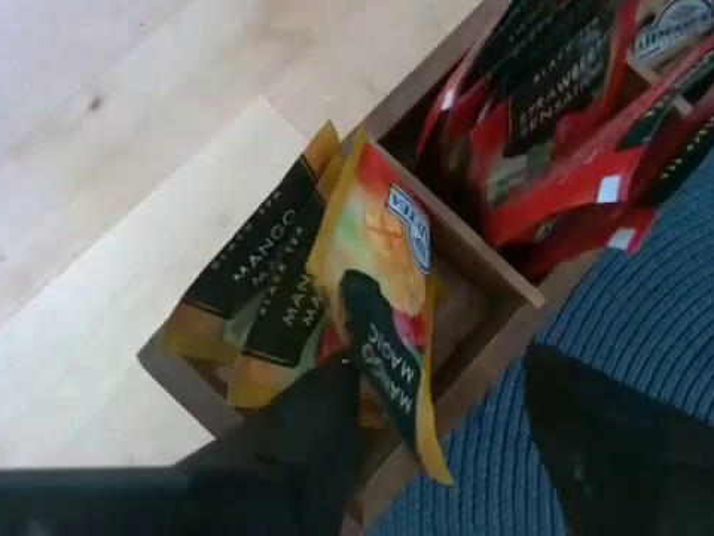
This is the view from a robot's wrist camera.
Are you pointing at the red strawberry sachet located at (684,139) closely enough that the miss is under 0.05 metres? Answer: no
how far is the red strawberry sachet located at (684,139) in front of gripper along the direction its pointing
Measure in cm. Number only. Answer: 2.1
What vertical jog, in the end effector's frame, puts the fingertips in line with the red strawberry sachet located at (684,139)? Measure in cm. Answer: up by 4.6
